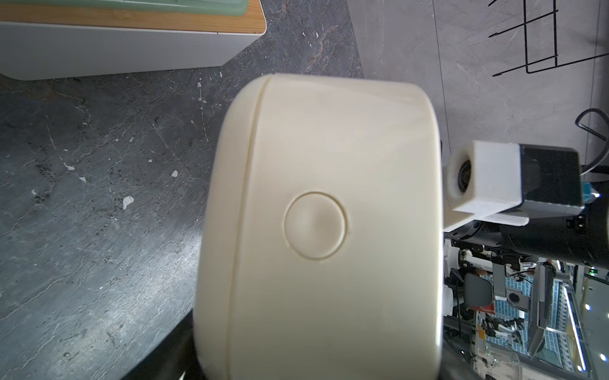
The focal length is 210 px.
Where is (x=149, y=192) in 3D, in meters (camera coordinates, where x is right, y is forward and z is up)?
(-0.169, 0.233, -0.010)

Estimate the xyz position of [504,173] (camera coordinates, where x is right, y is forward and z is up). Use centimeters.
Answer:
(9.2, 9.7, 0.4)

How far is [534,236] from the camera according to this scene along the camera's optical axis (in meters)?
0.162

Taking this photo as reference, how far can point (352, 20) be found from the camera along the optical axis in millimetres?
627

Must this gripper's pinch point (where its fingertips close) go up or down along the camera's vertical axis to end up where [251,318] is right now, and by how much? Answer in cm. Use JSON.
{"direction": "up", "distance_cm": 2.0}

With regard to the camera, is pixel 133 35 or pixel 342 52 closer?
pixel 133 35

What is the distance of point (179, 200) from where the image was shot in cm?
25.4

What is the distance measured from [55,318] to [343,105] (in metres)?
0.286

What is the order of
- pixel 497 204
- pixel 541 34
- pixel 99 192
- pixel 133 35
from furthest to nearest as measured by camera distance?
pixel 541 34
pixel 99 192
pixel 133 35
pixel 497 204

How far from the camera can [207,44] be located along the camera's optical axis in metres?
0.217

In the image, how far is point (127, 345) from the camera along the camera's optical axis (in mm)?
216

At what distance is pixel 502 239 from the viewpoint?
0.189 meters

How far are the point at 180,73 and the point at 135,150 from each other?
102 millimetres

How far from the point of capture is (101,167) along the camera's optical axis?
0.205 metres

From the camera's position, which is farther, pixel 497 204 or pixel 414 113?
pixel 497 204

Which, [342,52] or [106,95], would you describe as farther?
[342,52]

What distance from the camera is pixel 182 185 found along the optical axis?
25.6 cm

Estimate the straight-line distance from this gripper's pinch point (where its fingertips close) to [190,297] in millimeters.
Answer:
230

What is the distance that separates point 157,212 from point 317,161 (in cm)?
24.9

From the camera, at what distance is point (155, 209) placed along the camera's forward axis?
9.30 inches

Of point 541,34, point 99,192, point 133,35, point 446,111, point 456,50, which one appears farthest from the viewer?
point 446,111

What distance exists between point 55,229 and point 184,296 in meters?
0.136

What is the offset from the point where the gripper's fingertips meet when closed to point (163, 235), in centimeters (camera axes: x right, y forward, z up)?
(-15.9, 14.5, -0.6)

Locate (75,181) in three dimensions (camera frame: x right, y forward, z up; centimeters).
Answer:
(-20.7, 19.2, 0.0)

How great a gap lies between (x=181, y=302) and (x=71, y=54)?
0.801ft

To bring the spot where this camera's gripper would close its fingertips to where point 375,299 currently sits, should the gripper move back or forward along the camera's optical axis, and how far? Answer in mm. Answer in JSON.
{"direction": "back", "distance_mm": 43}

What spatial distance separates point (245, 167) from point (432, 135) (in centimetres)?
5.2
